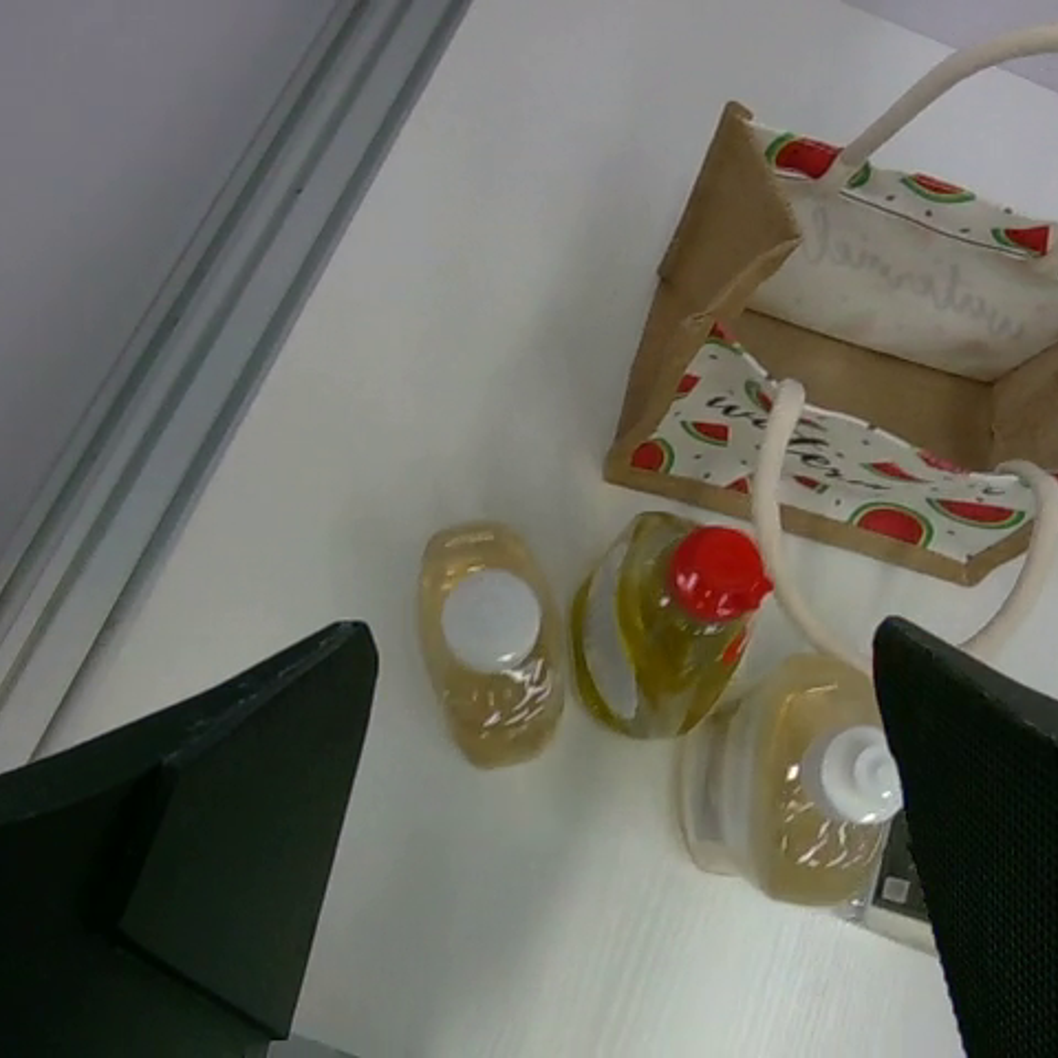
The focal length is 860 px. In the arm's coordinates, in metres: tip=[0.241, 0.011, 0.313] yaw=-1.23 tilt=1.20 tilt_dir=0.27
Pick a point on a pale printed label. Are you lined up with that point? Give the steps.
Pale printed label: at (607, 660)
Spot straight below the gripper: (541, 730)
Error right in the picture ≈ 0.028 m
Error up in the picture ≈ 0.031 m
Picture right, in the arm's axes = (cos(yaw), sin(yaw)) = (cos(-1.23), sin(-1.23)) = (0.334, -0.942)
Picture up, in the arm's axes = (-sin(yaw), cos(yaw)) = (0.942, 0.334)
Move = error right * picture right + error up * picture up = 0.028 * (0.334, -0.942) + 0.031 * (0.942, 0.334) = (0.039, -0.016) m
Target = tip + move = (0.241, 0.011) + (0.039, -0.016) = (0.280, -0.005) m
Distance to move = sqrt(0.039^2 + (-0.016)^2) = 0.042 m
Lined up (within 0.02 m)? 0.042 >= 0.02, so no
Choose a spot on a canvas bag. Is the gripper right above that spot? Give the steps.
Canvas bag: at (940, 342)
Spot straight below the gripper: (541, 730)
Error right in the picture ≈ 0.224 m
Error up in the picture ≈ 0.226 m
Picture right, in the arm's axes = (cos(yaw), sin(yaw)) = (cos(-1.23), sin(-1.23)) = (0.334, -0.942)
Picture up, in the arm's axes = (-sin(yaw), cos(yaw)) = (0.942, 0.334)
Move = error right * picture right + error up * picture up = 0.224 * (0.334, -0.942) + 0.226 * (0.942, 0.334) = (0.288, -0.136) m
Target = tip + move = (0.241, 0.011) + (0.288, -0.136) = (0.529, -0.125) m
Distance to move = sqrt(0.288^2 + (-0.136)^2) = 0.318 m
Lined up (within 0.02 m)? 0.318 >= 0.02, so no
